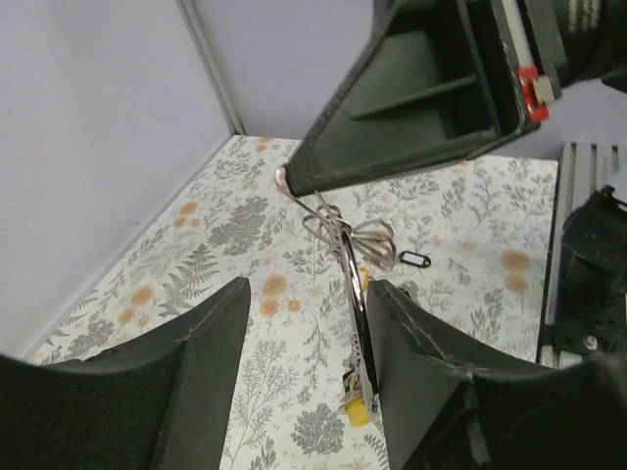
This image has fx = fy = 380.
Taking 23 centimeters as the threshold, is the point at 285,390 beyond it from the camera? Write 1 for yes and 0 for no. 1
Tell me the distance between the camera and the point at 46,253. Looks like 64 centimeters.
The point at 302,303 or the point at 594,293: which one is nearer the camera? That's the point at 594,293.
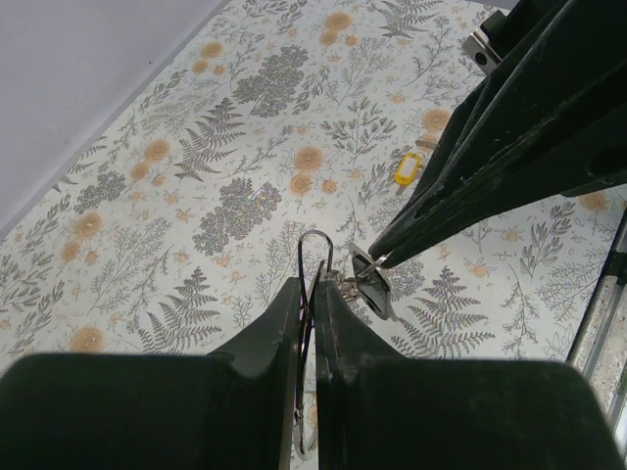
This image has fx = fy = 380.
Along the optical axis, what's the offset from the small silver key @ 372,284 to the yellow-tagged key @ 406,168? By about 33 centimeters.
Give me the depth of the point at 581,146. 10 centimeters from the camera.
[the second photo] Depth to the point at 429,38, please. It's roughly 58 centimeters from the lens.
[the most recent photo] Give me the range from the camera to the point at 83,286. Looks like 49 centimeters.
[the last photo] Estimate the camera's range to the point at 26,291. That's 51 centimeters.
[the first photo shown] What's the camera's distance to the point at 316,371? Close to 49 centimeters.
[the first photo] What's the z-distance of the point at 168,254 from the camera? That's 71 centimeters.
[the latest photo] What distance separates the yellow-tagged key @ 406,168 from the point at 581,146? About 40 centimeters, straight-line.
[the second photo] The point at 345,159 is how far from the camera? Roughly 51 centimeters.
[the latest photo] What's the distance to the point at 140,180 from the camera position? That's 55 centimeters.
